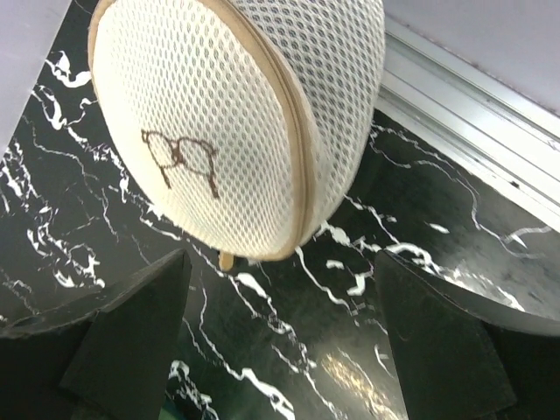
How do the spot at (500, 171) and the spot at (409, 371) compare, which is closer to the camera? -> the spot at (409, 371)
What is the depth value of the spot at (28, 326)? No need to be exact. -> 71mm
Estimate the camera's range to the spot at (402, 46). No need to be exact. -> 227mm
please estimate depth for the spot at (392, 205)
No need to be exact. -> 215mm
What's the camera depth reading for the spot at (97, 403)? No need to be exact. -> 76mm
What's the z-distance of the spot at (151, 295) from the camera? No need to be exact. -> 106mm
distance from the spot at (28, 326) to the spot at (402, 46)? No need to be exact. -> 245mm
